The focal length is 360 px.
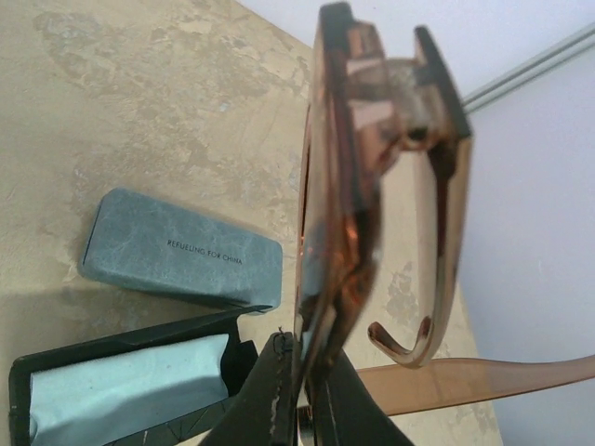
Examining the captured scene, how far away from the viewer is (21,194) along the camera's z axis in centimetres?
24.9

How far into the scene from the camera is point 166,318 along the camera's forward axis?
28.9 centimetres

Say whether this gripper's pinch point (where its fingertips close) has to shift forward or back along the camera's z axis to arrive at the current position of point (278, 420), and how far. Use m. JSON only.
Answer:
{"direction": "back", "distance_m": 0.038}

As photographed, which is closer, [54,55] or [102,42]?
[54,55]

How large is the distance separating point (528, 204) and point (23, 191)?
741mm

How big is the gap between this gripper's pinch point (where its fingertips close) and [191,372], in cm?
21.6

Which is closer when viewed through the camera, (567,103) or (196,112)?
(196,112)

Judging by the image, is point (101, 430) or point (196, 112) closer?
point (101, 430)

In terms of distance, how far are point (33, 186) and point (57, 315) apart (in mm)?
93

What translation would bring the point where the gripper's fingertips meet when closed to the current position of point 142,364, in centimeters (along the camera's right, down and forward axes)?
(-11.0, 6.4, 15.5)

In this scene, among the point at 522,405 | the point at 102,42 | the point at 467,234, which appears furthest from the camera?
the point at 467,234

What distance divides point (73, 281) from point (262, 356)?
23.0 cm

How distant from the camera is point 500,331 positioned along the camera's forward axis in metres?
0.669

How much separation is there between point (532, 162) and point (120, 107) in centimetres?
68.8

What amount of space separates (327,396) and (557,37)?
801 mm

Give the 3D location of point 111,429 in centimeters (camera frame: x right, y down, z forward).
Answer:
(-12.5, 13.7, 23.9)

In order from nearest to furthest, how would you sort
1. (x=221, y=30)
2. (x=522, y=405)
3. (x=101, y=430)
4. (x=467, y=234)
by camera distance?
(x=101, y=430) → (x=221, y=30) → (x=522, y=405) → (x=467, y=234)

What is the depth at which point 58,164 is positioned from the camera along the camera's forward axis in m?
0.271

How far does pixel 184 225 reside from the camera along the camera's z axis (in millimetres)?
287

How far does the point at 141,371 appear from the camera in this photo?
0.825 feet

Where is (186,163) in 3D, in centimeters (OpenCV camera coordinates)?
(-10.8, -5.8, 35.0)

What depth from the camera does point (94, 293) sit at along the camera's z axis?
0.851ft

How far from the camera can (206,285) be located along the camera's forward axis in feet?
0.928

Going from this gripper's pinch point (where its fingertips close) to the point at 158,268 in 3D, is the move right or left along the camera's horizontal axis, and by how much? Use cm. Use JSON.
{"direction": "left", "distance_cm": 10.3}

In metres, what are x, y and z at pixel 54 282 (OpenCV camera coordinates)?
(-0.167, 0.040, 0.245)

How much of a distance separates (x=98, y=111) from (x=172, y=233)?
131 millimetres

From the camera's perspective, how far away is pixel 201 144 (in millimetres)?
370
